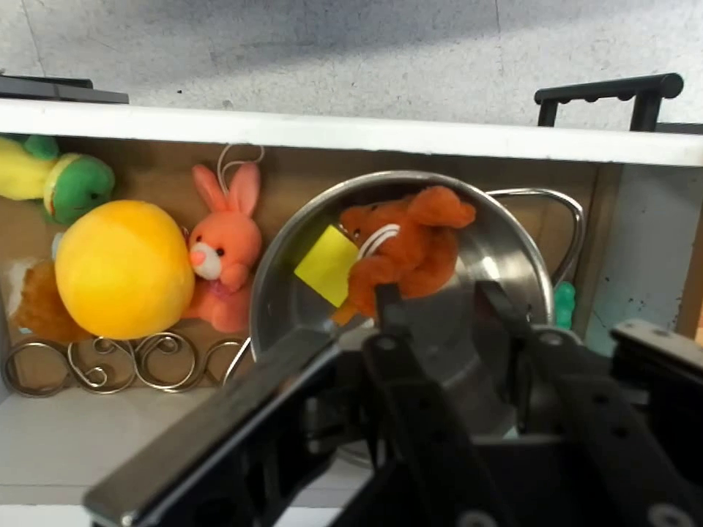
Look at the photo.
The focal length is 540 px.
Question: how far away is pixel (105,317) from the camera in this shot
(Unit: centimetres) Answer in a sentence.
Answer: From the lens, pixel (105,317) is about 23.6 centimetres away.

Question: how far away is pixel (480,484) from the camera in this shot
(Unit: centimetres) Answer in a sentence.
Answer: From the lens, pixel (480,484) is about 7.4 centimetres away.

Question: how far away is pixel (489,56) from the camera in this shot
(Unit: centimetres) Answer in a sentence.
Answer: From the lens, pixel (489,56) is about 74.8 centimetres away.

